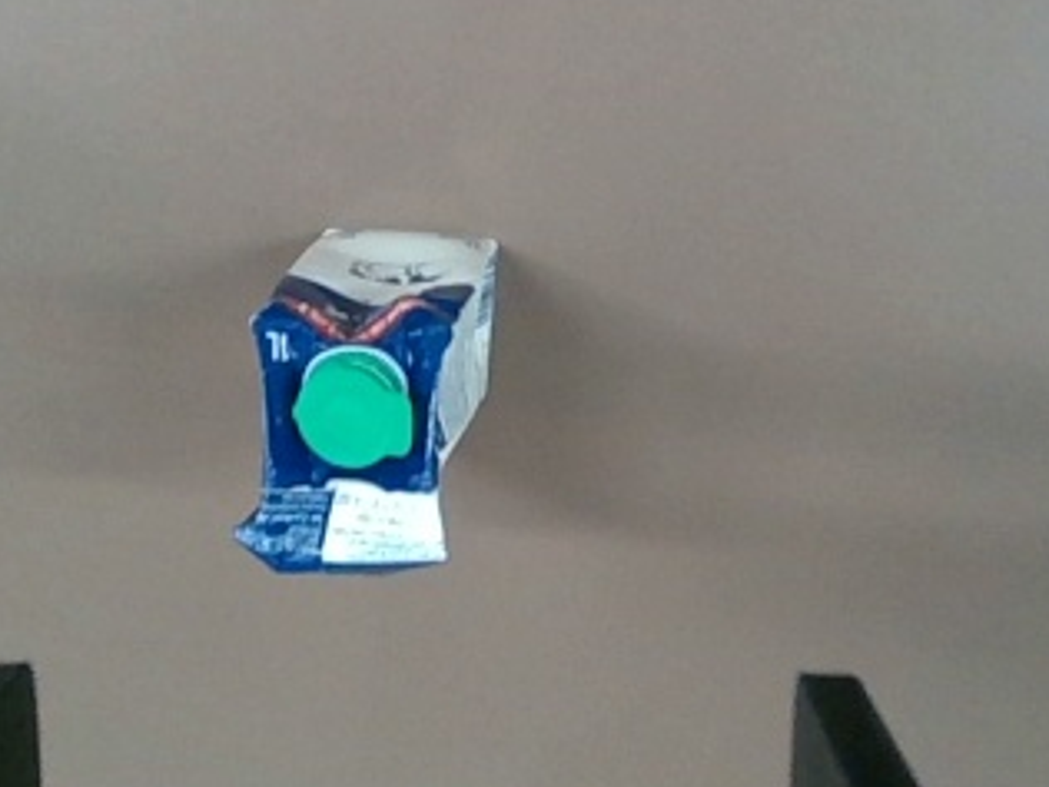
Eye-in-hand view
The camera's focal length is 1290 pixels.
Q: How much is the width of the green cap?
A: 36 mm
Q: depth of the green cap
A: 397 mm
